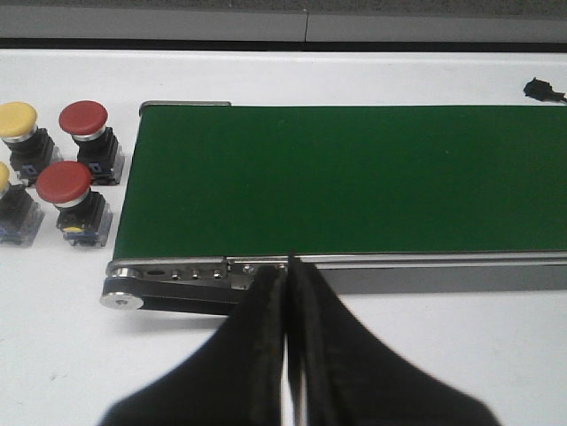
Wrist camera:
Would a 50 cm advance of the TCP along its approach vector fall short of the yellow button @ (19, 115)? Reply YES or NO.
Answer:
NO
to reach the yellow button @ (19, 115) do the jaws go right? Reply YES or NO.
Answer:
NO
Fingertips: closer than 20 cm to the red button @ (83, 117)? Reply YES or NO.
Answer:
NO
